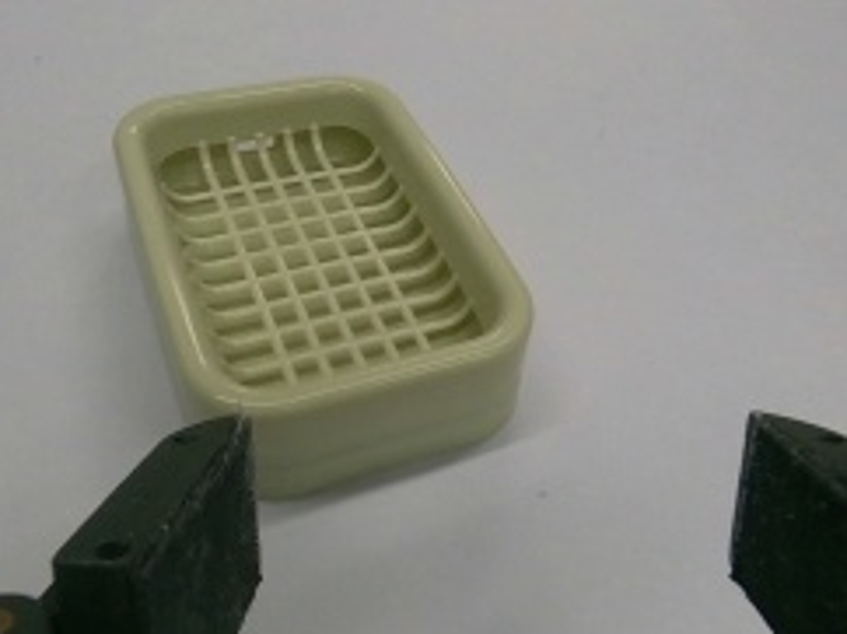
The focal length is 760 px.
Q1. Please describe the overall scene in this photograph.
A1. A pale green rectangular dish with rounded corners rests on a plain, light-coloured surface. A lattice of thin bars lies inside its raised rim. Two dark gripper fingers are visible at the lower left and lower right of the view.

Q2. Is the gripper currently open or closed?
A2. The gripper is open, with its two fingers clearly apart.

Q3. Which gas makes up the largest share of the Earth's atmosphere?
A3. Nitrogen makes up the largest share of the Earth's atmosphere.

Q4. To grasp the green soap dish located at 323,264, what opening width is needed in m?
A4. ~0.086 meters.

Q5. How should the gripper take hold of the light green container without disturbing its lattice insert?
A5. Grasp one side wall gently.

